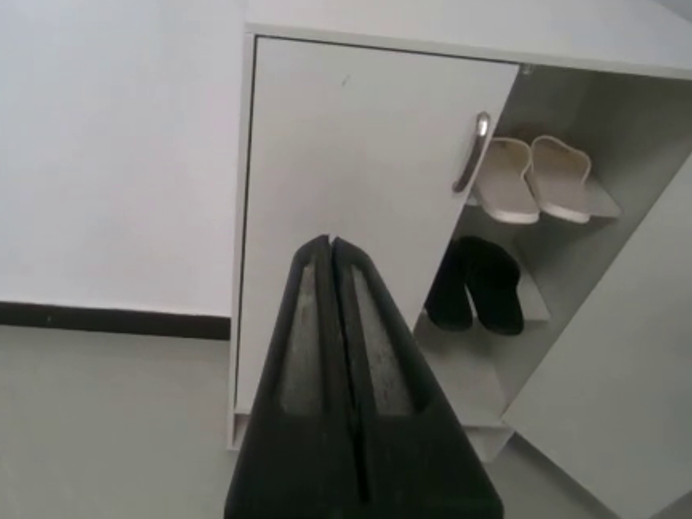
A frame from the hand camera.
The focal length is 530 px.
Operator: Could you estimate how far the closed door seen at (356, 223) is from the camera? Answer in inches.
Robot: 22.8 inches, roughly.
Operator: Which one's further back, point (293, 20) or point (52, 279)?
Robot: I think point (52, 279).
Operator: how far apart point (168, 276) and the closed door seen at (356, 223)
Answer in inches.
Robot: It's about 20.9 inches.
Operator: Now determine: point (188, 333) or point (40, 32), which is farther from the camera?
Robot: That would be point (188, 333).
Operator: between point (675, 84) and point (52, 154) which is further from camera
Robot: Point (52, 154) lies farther out.
